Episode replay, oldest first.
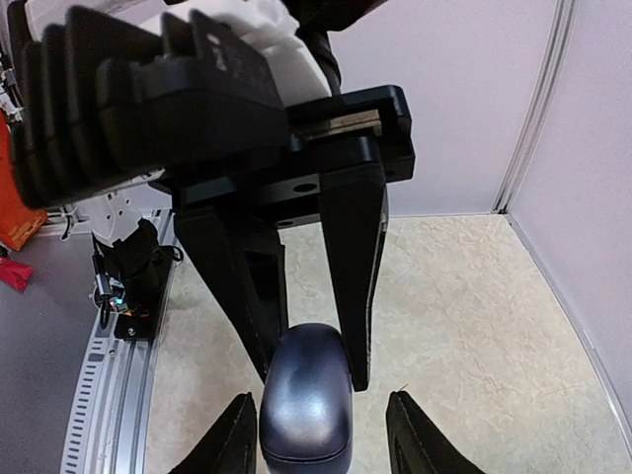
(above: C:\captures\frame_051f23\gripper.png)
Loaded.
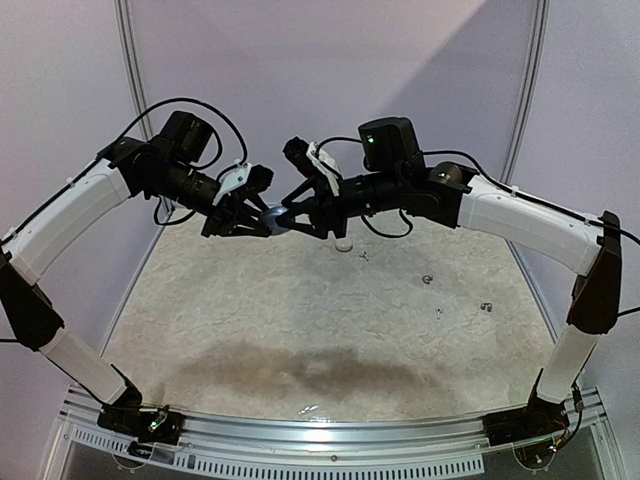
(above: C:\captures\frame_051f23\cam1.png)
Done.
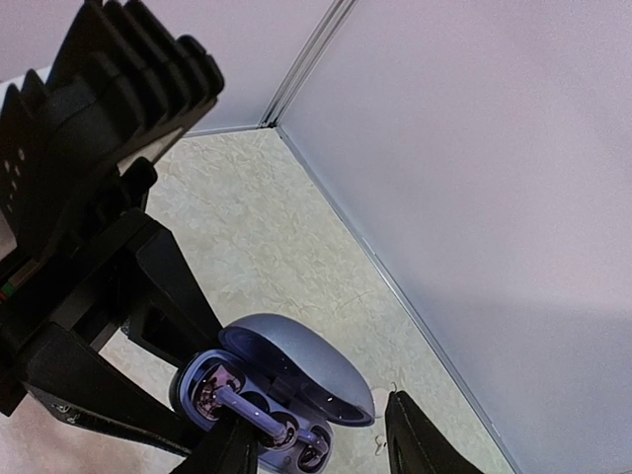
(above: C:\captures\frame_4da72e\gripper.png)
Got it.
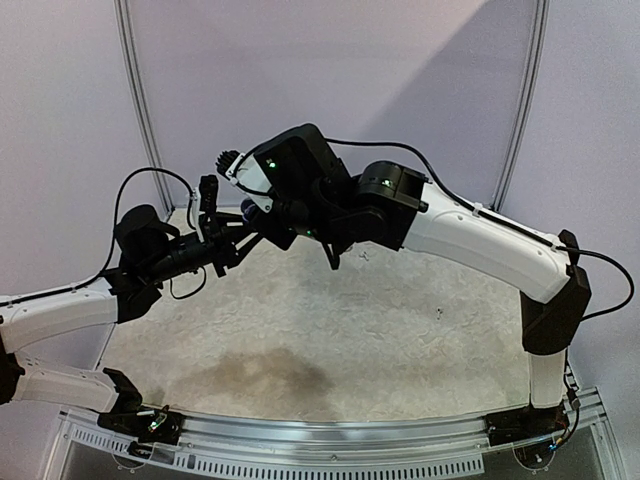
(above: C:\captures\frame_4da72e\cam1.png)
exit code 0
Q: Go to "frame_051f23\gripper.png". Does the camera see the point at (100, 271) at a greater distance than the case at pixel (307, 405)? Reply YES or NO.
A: YES.
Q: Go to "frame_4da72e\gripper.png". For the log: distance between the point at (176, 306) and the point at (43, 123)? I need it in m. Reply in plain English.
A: A string stretched from the point at (176, 306) to the point at (43, 123) would measure 0.08m.
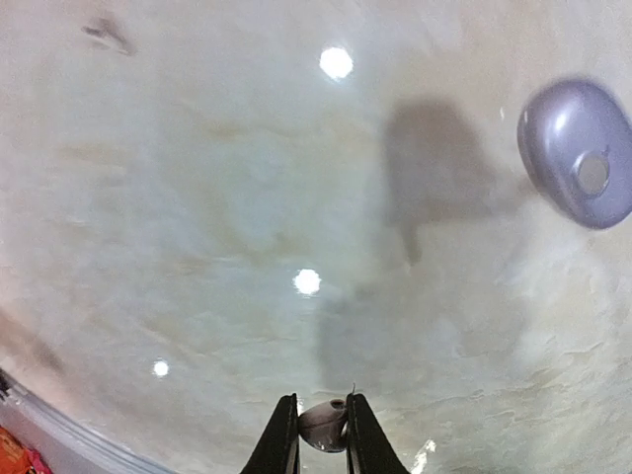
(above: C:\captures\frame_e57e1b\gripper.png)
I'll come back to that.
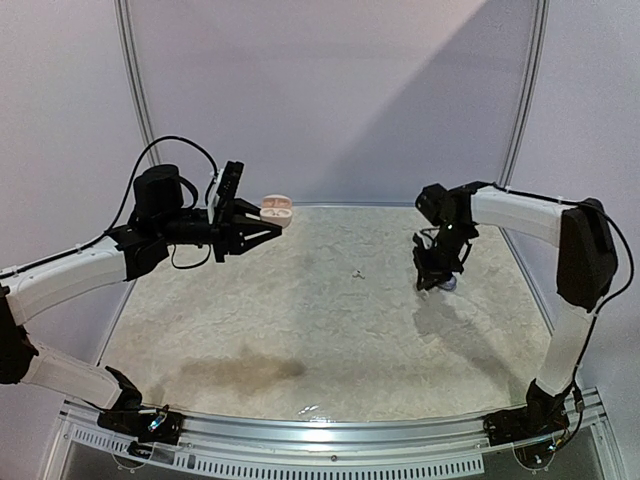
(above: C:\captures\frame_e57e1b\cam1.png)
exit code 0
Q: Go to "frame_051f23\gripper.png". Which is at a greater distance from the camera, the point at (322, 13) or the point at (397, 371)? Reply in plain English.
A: Measured from the camera, the farther of the point at (322, 13) and the point at (397, 371) is the point at (397, 371).
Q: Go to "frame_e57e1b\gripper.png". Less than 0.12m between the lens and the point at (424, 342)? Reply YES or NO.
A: NO.
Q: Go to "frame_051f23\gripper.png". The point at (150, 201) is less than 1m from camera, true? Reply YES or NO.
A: YES.
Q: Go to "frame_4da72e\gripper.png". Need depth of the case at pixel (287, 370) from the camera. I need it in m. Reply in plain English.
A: From where the picture was taken, the case at pixel (287, 370) is about 0.10m away.
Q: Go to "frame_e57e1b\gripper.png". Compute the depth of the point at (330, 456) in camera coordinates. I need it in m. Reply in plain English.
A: The range from the camera to the point at (330, 456) is 0.22m.
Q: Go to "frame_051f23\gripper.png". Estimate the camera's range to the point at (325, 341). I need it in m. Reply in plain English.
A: The camera sees the point at (325, 341) at a depth of 0.11m.
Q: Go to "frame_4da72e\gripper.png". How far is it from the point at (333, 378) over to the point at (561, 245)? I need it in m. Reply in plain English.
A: The distance separating the point at (333, 378) and the point at (561, 245) is roughly 0.53m.
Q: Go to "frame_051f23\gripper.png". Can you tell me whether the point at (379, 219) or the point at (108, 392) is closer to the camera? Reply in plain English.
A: Of the point at (108, 392) and the point at (379, 219), the one nearer the lens is the point at (379, 219).
